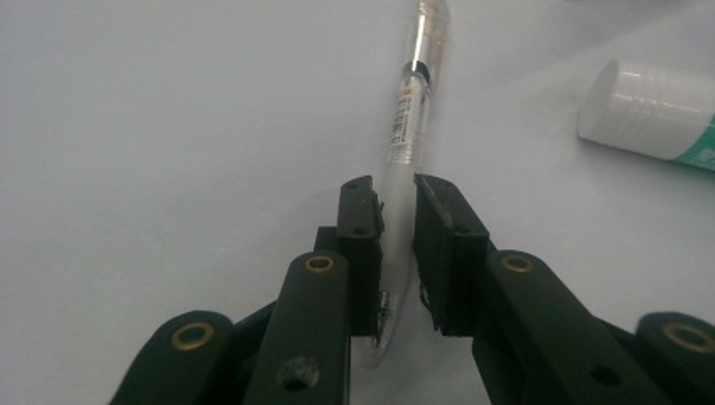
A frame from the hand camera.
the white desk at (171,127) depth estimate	5.4 inches
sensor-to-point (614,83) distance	4.2 inches
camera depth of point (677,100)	4.1 inches
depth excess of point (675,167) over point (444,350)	0.9 inches
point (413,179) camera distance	4.0 inches
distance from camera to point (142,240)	4.5 inches
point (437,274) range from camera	3.1 inches
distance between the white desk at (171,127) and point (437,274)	4.5 inches
